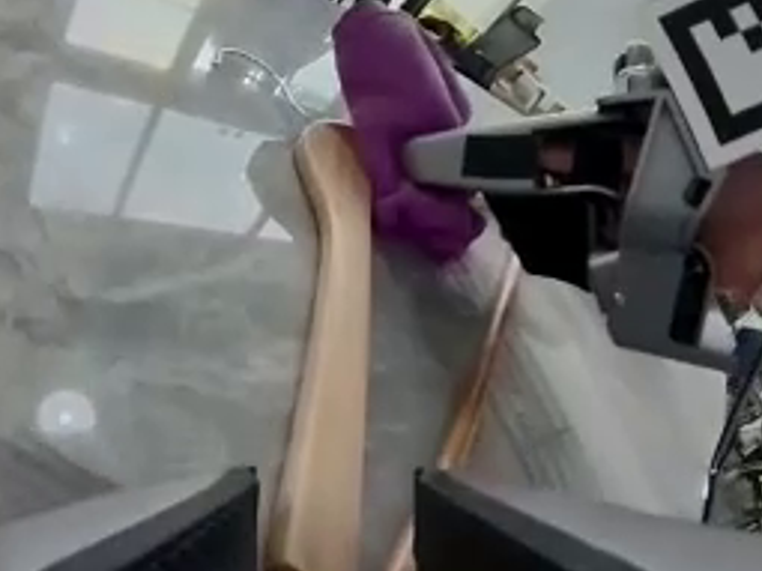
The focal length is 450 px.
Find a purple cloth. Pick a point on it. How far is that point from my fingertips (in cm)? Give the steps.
Where the fingertips would meet: at (368, 455), depth ≈ 11.0 cm
Purple cloth: at (395, 79), depth ≈ 23.7 cm
Ahead = object depth - fingertip depth = 23.7 - 11.0 = 12.7 cm
Right of the fingertips ≈ 2.4 cm
Down from the fingertips ≈ -14.6 cm
Distance = √(ahead² + right² + down²) = √(12.7² + 2.4² + (-14.6)²) = 19.5 cm
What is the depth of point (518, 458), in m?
0.180
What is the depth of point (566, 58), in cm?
442.8
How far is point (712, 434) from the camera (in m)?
0.384
